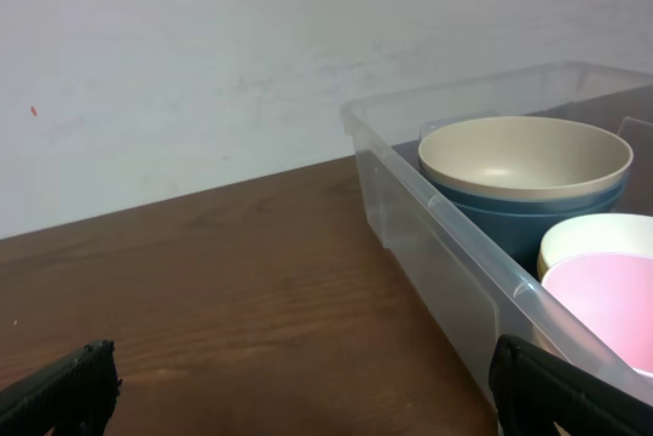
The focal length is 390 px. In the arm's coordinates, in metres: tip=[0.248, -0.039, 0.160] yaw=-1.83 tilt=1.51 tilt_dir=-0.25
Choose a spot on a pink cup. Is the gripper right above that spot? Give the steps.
Pink cup: at (619, 302)
Spot straight below the gripper: below the image
Offset right in the image ~ 0.159 m
Offset up in the image ~ 0.088 m
Image right, in the arm's axes = (cos(yaw), sin(yaw)) = (cos(-1.83), sin(-1.83)) = (-0.256, -0.967)
Image up, in the arm's axes = (-sin(yaw), cos(yaw)) = (0.967, -0.256)
Move = offset right * image right + offset up * image up = 0.159 * (-0.256, -0.967) + 0.088 * (0.967, -0.256) = (0.044, -0.176) m
Goal = tip + move = (0.248, -0.039) + (0.044, -0.176) = (0.292, -0.215) m
Length of the move = sqrt(0.044**2 + (-0.176)**2) = 0.181 m
Lined up (within 0.02 m)? 0.181 >= 0.02, so no
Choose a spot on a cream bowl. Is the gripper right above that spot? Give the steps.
Cream bowl: at (525, 154)
Spot straight below the gripper: below the image
Offset right in the image ~ 0.228 m
Offset up in the image ~ 0.320 m
Image right, in the arm's axes = (cos(yaw), sin(yaw)) = (cos(-1.83), sin(-1.83)) = (-0.256, -0.967)
Image up, in the arm's axes = (-sin(yaw), cos(yaw)) = (0.967, -0.256)
Move = offset right * image right + offset up * image up = 0.228 * (-0.256, -0.967) + 0.320 * (0.967, -0.256) = (0.251, -0.302) m
Goal = tip + move = (0.248, -0.039) + (0.251, -0.302) = (0.499, -0.341) m
Length of the move = sqrt(0.251**2 + (-0.302)**2) = 0.393 m
Lined up (within 0.02 m)? 0.393 >= 0.02, so no
